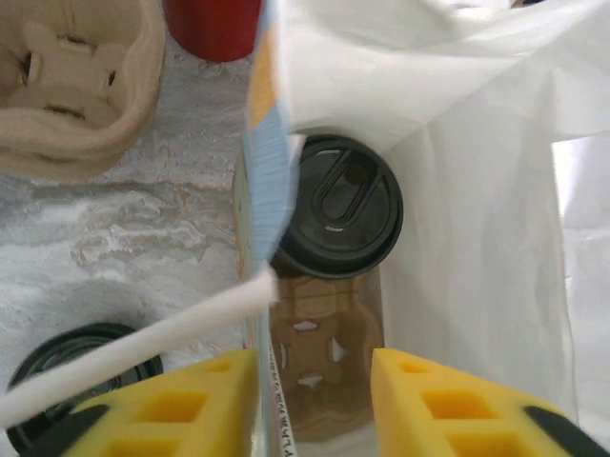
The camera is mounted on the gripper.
Query: how far is it the spot at pixel (225, 392) to the spot at pixel (322, 231)
[centimeters] Reply in plain English.
Result: 14.7 cm or so.
Query: what is distance of the spot at pixel (148, 219) to the camera
[centimeters] Reply in plain English.
Result: Approximately 31.4 cm.
Query: Does the spot at pixel (78, 138) sit beyond the 30 cm mark from the camera? Answer yes or no.
Result: no
Query: What depth does the camera see the spot at pixel (225, 392) at? [centimeters] Reply in plain English.
Result: About 6.9 cm from the camera.
Query: Farther one, the spot at pixel (322, 231) or the spot at pixel (144, 301)? Reply in plain English.
Result: The spot at pixel (144, 301) is more distant.
